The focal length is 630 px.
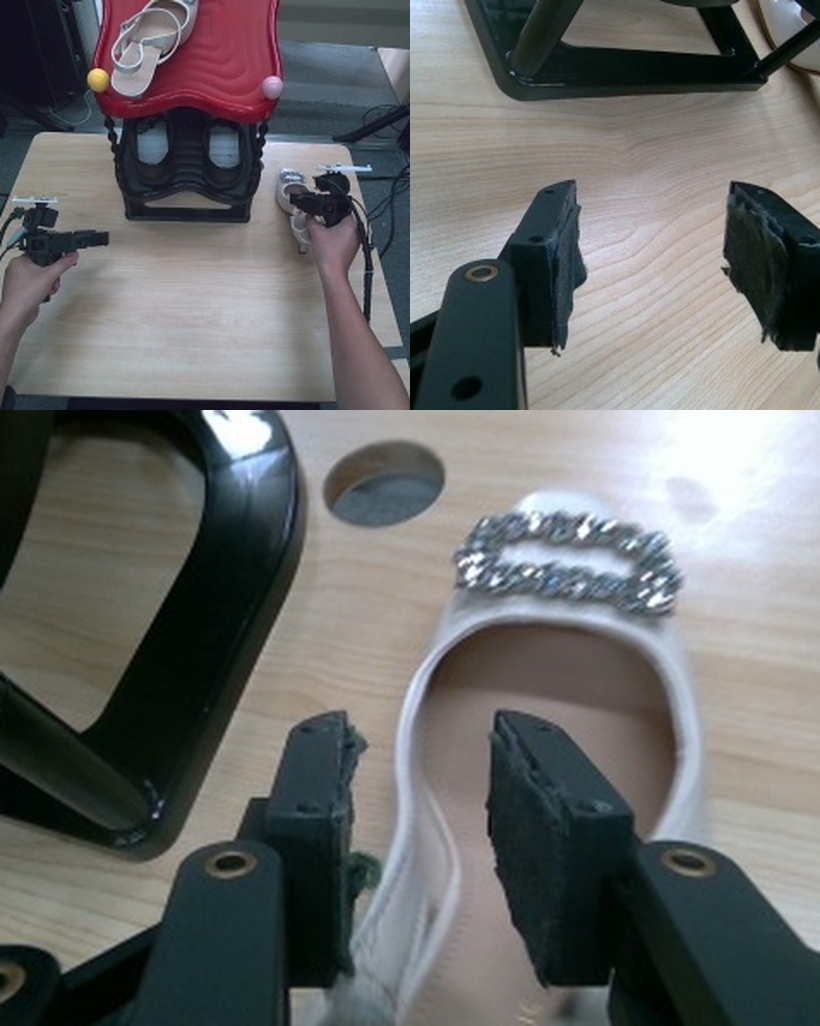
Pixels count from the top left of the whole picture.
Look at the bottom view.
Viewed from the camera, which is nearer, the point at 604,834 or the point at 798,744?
the point at 604,834

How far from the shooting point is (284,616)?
0.227 m

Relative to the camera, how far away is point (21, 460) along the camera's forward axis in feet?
0.353

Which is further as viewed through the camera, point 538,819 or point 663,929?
point 538,819

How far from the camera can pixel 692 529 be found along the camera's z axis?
22.2 cm

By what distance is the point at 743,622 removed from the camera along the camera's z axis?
20.1 centimetres

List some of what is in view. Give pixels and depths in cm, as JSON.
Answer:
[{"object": "sandal", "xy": [570, 665], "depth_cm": 17.9}]

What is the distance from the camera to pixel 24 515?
0.111m

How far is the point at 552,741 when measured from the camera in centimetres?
9.6

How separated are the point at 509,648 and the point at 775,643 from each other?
85 mm

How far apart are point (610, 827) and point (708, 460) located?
0.210 meters

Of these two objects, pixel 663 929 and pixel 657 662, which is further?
pixel 657 662

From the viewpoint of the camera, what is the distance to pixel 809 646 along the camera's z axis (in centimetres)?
19.5

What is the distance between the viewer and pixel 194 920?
6.0 centimetres

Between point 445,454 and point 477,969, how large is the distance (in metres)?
0.196

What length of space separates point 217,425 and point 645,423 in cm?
17.5

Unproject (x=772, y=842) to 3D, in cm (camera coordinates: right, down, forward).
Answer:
(9.4, 3.3, 16.8)

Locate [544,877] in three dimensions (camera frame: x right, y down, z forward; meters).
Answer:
(0.017, 0.020, 0.081)
